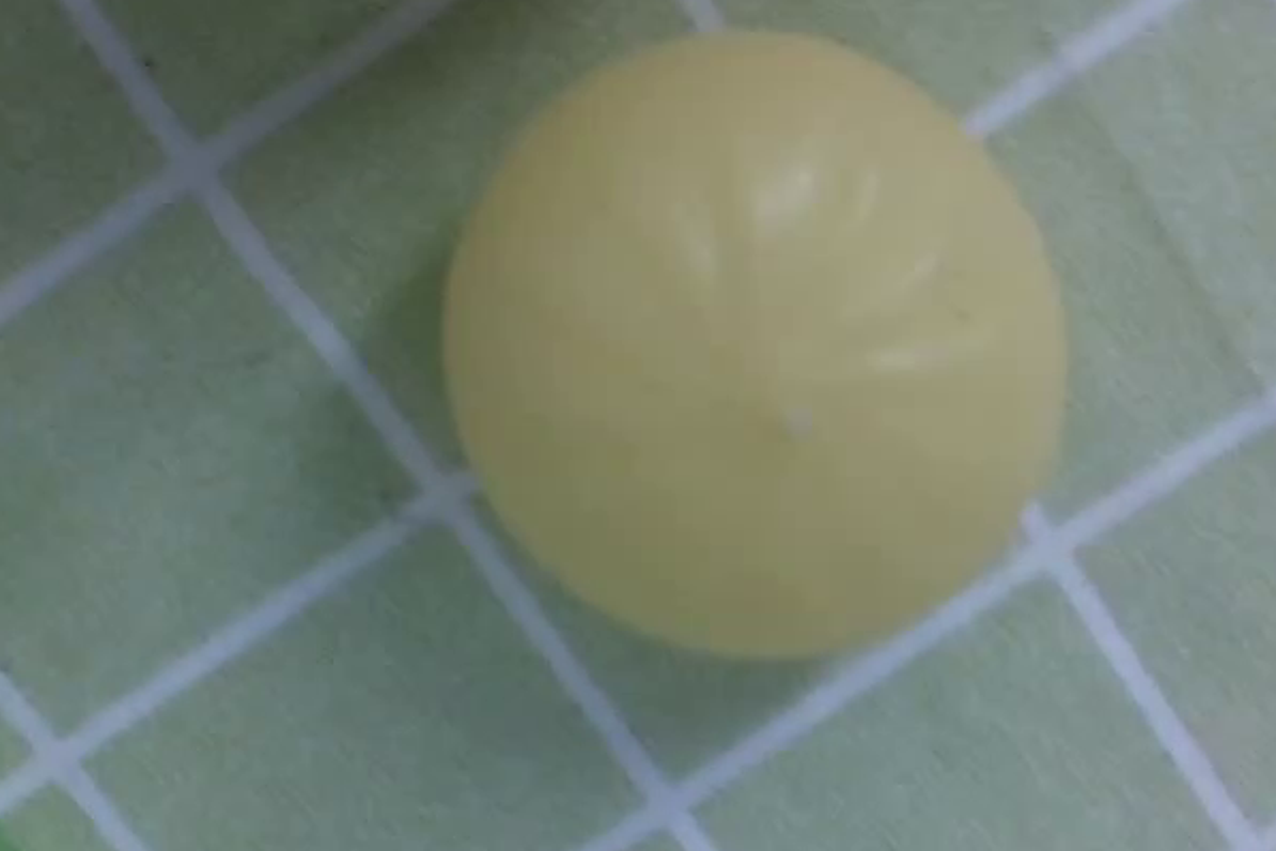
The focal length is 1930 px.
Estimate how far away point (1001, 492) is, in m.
0.165
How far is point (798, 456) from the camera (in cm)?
15.8
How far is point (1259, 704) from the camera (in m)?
0.204
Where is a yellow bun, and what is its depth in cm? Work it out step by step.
Position in the image: (751, 306)
Edges: (565, 97), (940, 598)
Size in the image = sqrt((940 - 565)**2 + (598 - 97)**2) = 626 px
Physical size ~ 5.3 cm
Depth = focal length * physical size / size in the image = 1930 * 5.3 / 626 = 16.3 cm
